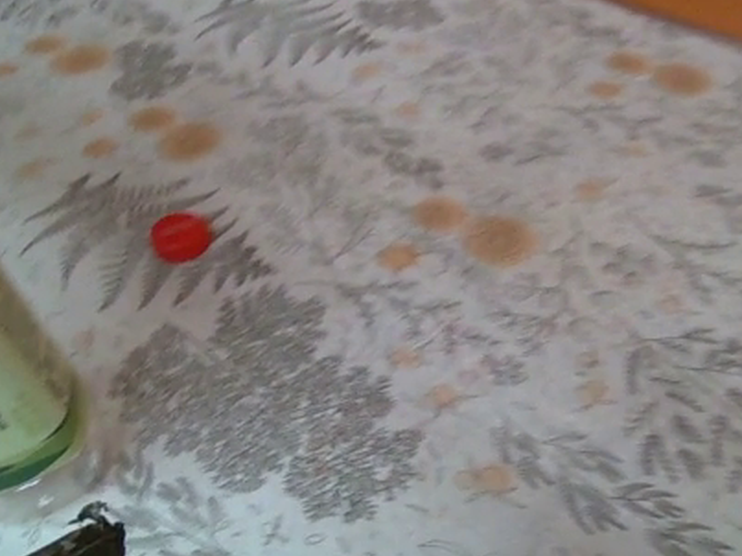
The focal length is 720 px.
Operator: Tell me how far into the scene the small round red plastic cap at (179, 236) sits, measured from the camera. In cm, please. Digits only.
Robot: 38
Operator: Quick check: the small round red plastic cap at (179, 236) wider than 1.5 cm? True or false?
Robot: true
